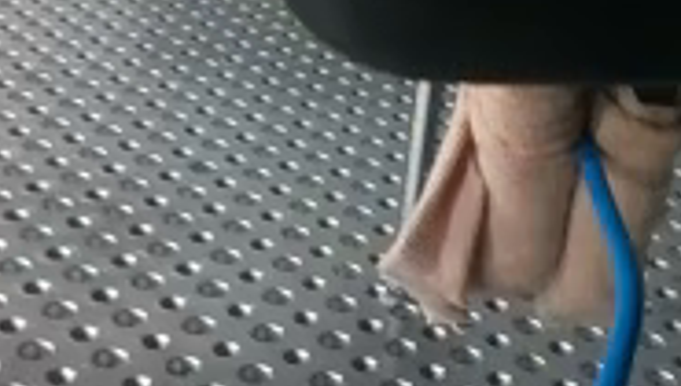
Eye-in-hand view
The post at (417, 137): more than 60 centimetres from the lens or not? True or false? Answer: False.
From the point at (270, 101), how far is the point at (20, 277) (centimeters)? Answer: 16.2 centimetres.
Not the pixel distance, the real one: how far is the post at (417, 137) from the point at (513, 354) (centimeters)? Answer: 7.3 centimetres.
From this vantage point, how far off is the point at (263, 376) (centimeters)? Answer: 32.7 centimetres.
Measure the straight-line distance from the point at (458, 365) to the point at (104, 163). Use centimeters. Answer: 16.6 centimetres.
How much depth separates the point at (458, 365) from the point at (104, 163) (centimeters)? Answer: 9.6 centimetres.
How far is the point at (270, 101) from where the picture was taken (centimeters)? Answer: 49.0 centimetres.
